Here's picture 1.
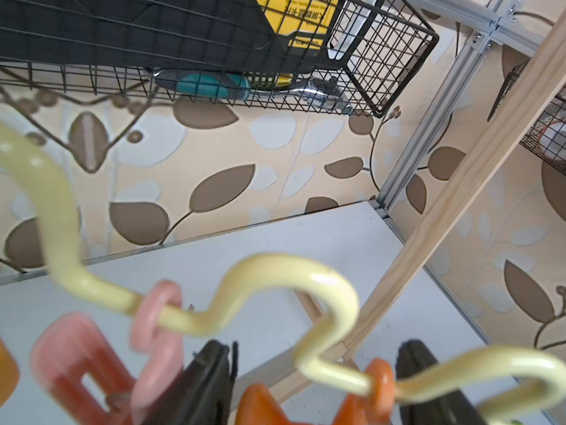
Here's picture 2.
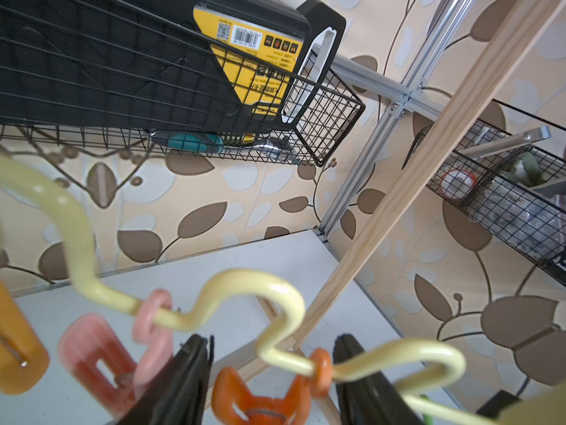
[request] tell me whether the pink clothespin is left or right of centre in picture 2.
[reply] left
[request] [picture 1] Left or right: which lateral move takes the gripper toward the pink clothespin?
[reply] left
